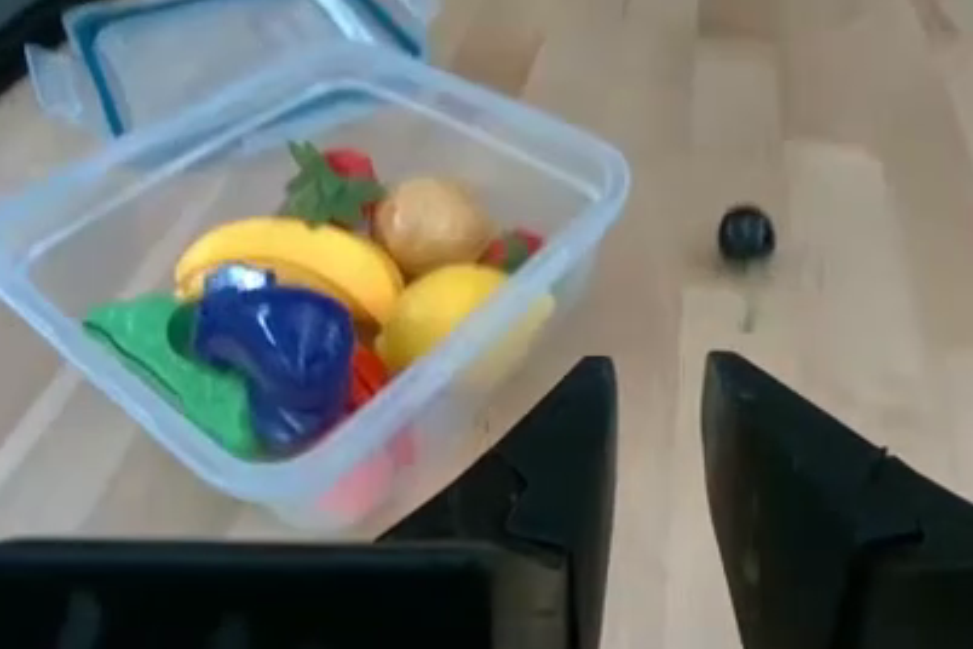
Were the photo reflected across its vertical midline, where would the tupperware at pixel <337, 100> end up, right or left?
right

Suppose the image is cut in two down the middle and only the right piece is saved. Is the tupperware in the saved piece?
no

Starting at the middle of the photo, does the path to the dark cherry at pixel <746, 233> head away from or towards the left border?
away from

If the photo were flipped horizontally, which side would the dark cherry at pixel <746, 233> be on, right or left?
left

